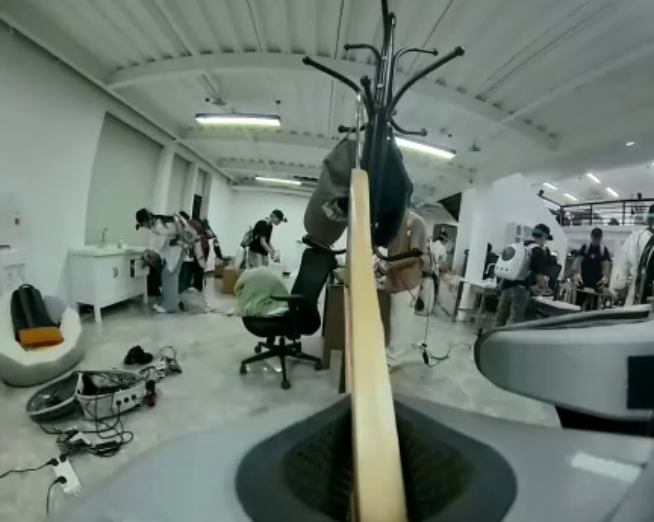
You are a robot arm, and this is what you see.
1. Estimate the camera's range to the spot at pixel <488, 180>. Report lengths in metres. Number only.
3.62
2. How far from the camera would you say the spot at pixel <329, 303> is (metres)? Number only.
1.82
3. what depth is the spot at pixel <286, 398> at
Report lengths in metres. Number only.
1.44
4. depth from camera for the spot at pixel <509, 341>
Report lengths in metres. Number only.
0.07
5. Find the real distance, not the image one, between the spot at pixel <329, 303> and the spot at pixel <294, 149>. Report lengths in metres. Number only.
3.74
6. closest to cam between the spot at pixel <336, 320> and the spot at pixel <268, 79>?
spot at pixel <336, 320>
7. From the camera, how far is the spot at pixel <294, 149> (metres)? Number only.
4.44
8. Report the point-to-point distance between the spot at pixel <488, 180> and the spot at pixel <286, 398>. Report lengths in metres. Number only.
4.71
